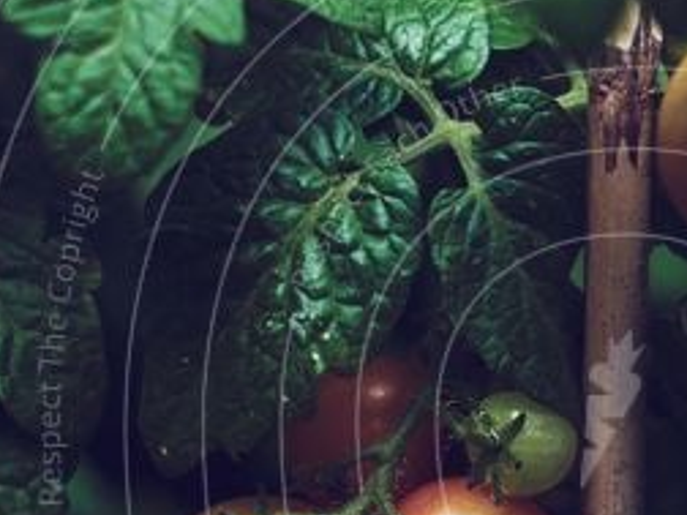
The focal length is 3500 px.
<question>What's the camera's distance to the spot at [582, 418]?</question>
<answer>0.788 m.</answer>
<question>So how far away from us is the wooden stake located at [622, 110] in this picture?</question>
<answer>0.767 m.</answer>
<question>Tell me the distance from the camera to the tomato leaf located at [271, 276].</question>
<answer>0.781 m.</answer>
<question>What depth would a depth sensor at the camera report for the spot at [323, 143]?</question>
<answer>0.782 m.</answer>
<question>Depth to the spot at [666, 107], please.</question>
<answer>0.762 m.</answer>
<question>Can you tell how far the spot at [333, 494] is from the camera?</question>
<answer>0.803 m.</answer>
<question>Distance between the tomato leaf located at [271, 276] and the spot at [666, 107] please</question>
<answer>0.097 m.</answer>
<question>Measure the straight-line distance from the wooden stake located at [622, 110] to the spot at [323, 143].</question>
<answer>0.069 m.</answer>
